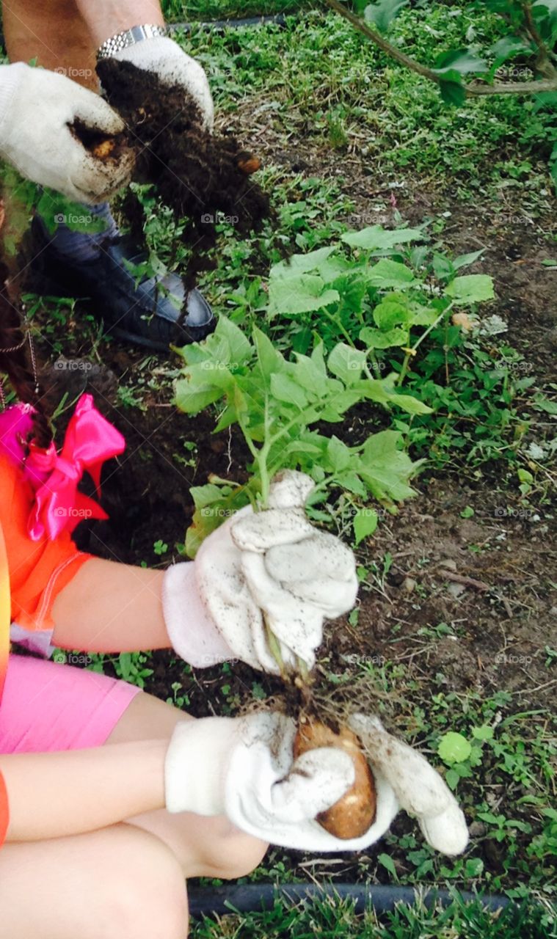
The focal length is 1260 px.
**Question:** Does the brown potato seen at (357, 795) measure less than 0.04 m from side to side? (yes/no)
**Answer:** no

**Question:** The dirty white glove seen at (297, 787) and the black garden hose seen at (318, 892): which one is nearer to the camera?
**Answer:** the dirty white glove

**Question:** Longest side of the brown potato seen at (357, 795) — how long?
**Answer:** about 0.090 m

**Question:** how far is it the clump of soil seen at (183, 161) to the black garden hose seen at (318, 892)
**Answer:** about 0.615 m

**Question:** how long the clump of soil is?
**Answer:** about 0.182 m

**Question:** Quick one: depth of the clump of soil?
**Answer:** about 1.042 m

